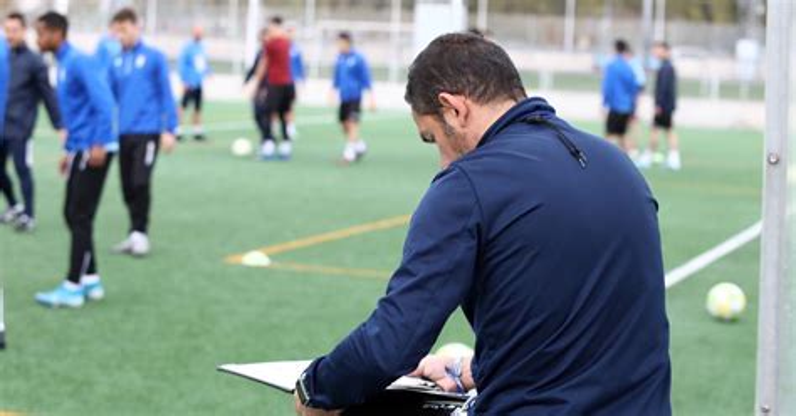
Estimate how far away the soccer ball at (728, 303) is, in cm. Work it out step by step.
Edges: (705, 301), (746, 301)
Physical size ≈ 29.7 cm
Apparent size = 746 − 705 = 41 px
Focal length ≈ 1360 px
Distance = focal length × physical size / apparent size = 1360 × 29.7 / 41 = 985.2 cm
